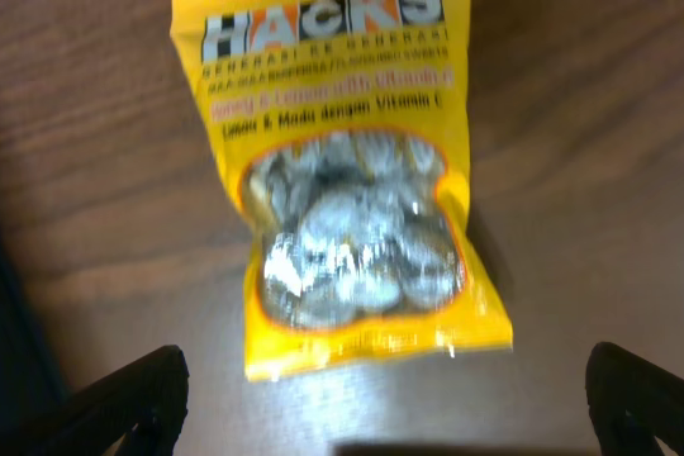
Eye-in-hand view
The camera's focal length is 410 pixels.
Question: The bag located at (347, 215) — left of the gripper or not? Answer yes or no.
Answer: Yes

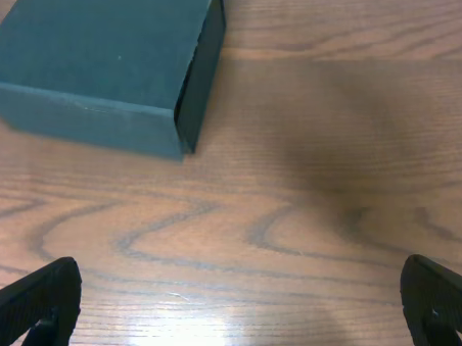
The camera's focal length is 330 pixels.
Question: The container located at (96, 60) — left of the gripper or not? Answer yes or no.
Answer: Yes

